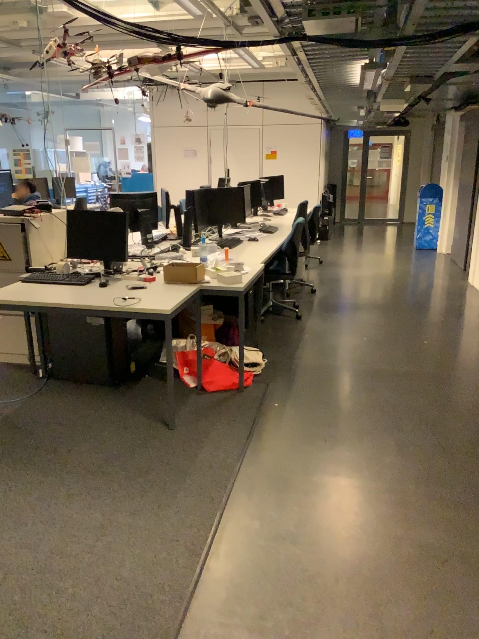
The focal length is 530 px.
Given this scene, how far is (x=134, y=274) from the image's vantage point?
145 inches

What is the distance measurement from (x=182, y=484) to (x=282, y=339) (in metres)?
2.24

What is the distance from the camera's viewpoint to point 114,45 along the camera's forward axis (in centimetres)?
336

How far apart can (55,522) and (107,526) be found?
0.77 feet

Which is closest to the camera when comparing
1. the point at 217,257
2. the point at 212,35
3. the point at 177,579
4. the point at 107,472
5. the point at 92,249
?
the point at 177,579

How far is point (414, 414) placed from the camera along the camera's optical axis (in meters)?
3.25

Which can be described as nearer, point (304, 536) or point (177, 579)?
point (177, 579)

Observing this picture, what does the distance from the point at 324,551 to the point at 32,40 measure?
4.02m

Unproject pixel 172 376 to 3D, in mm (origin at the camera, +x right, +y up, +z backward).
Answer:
(-477, -463, -3828)

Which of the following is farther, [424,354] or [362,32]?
[424,354]

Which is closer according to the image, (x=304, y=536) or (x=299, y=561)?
(x=299, y=561)

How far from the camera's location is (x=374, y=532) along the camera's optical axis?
2223mm

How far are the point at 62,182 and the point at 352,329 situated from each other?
9.19 ft

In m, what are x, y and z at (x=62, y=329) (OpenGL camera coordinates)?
(-1.22, -0.12, -3.70)

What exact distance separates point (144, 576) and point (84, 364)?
1.94 m

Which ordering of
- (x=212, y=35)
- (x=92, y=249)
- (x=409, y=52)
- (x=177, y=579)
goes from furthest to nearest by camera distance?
1. (x=92, y=249)
2. (x=409, y=52)
3. (x=212, y=35)
4. (x=177, y=579)

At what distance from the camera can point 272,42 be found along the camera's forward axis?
2.94 metres

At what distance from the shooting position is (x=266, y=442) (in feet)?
9.69

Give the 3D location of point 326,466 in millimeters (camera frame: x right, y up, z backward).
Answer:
(448, -782, -2701)

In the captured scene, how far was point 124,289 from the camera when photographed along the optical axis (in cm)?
328

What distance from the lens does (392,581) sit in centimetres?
197

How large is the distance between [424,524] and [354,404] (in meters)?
1.18

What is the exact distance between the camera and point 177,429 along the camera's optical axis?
3094 millimetres
